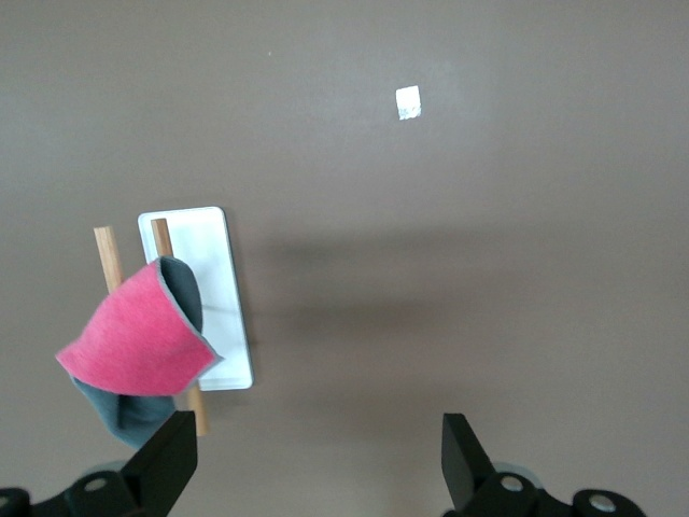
Tell me how far into the scene the soft magenta-red square cloth at (138, 344) sits, measured from the camera. (in cm) Reply in plain English. Estimated at 37.6 centimetres.
Of the point at (380, 432) and the point at (661, 105), which is a longer way from the camera? Reply in plain English. That's the point at (380, 432).
Is the gap between the camera and the small white tray at (211, 282) smaller than 100 centimetres? Write 1 for yes and 0 for no. 1
